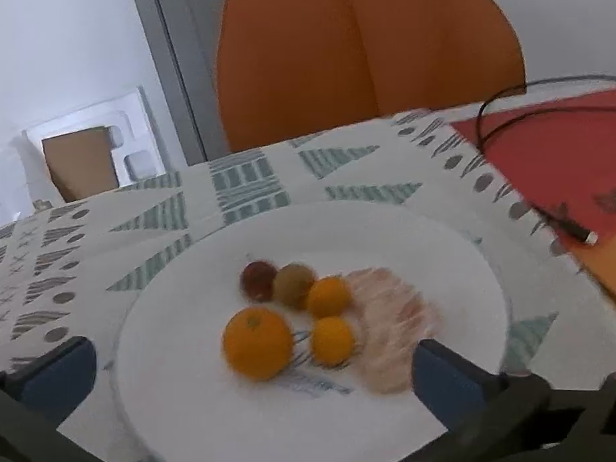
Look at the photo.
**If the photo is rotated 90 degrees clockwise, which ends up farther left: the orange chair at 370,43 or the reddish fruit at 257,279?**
the reddish fruit

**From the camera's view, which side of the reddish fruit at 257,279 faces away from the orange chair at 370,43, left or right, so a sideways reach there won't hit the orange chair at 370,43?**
left

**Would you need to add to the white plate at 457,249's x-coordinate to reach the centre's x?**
no

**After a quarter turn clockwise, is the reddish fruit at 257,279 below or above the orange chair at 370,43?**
above

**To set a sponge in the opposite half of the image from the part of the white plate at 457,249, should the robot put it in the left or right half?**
left

